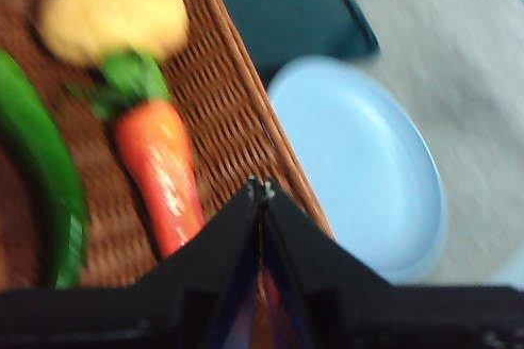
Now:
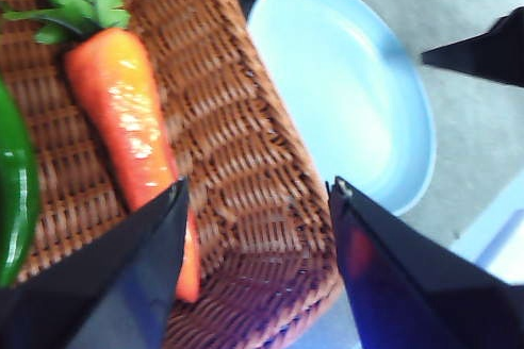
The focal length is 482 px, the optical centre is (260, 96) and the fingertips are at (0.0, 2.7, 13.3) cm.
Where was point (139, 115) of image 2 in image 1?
[174, 175]
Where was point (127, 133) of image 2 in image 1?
[163, 190]
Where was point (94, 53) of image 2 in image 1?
[140, 123]
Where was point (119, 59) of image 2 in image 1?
[160, 127]
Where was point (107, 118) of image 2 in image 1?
[146, 177]
